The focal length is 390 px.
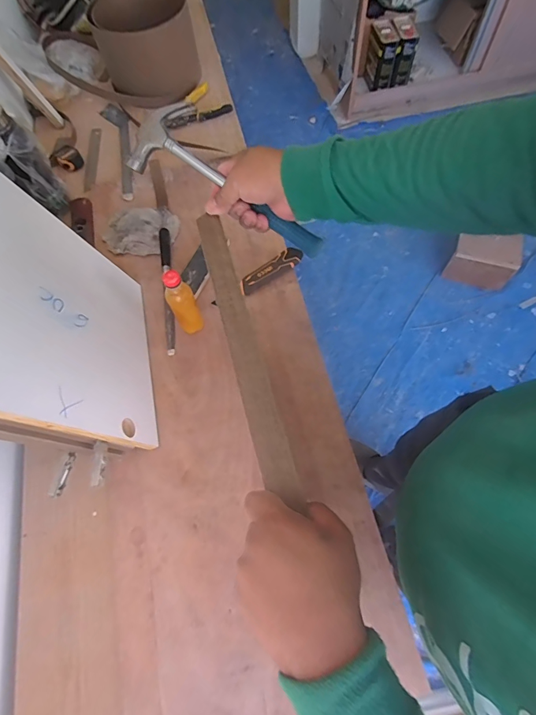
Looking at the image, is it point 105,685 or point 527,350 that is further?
point 527,350

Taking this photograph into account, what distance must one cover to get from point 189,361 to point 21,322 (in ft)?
1.11

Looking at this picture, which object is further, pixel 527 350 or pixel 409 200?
pixel 527 350

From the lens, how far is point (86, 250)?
743 millimetres

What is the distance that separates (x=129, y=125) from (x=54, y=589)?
3.923 feet

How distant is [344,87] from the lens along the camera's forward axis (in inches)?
71.72

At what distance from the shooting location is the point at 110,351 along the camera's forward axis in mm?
707

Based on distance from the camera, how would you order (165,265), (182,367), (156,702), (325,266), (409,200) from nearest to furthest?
1. (409,200)
2. (156,702)
3. (182,367)
4. (165,265)
5. (325,266)

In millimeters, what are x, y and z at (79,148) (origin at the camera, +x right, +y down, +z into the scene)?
(-550, -609, 1143)

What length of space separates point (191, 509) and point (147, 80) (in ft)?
3.86

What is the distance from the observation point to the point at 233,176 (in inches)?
16.47

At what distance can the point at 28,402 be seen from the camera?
1.655 ft

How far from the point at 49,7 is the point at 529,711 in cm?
183.3

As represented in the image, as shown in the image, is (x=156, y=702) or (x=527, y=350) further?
(x=527, y=350)

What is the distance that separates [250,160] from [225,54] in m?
2.47

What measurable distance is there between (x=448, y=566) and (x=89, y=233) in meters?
1.00

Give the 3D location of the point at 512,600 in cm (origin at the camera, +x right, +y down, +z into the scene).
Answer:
(13.8, 13.8, 22.2)

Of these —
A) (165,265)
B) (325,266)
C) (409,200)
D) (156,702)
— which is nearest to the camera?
(409,200)

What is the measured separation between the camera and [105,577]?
26.27 inches

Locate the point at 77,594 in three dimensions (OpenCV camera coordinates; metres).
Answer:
(-0.321, 0.399, 0.661)

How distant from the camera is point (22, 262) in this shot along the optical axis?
0.57 metres

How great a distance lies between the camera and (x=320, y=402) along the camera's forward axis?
0.77 meters

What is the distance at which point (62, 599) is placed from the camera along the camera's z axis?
659mm
